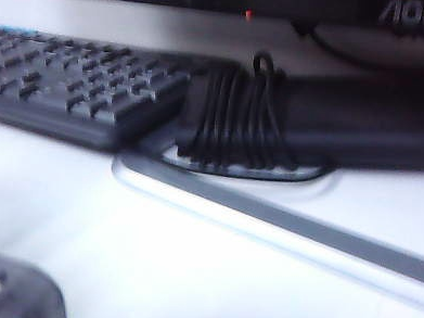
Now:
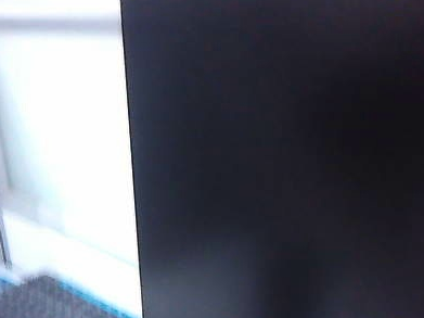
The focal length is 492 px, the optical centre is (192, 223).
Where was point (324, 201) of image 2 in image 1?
out of view
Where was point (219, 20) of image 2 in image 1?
out of view
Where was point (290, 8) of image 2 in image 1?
out of view
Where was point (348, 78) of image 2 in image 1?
out of view
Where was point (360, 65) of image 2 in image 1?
out of view
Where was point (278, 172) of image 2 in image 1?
out of view
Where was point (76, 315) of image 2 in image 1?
out of view
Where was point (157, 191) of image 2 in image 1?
out of view
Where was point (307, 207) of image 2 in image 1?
out of view
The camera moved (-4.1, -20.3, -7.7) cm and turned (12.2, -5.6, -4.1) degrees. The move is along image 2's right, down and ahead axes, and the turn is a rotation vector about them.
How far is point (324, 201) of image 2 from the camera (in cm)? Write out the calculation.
Same point in image 1: out of view, so can't triangulate
Depth ≈ 26.3 cm
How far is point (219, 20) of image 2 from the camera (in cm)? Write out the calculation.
Same point in image 1: out of view, so can't triangulate
Depth ≈ 27.7 cm
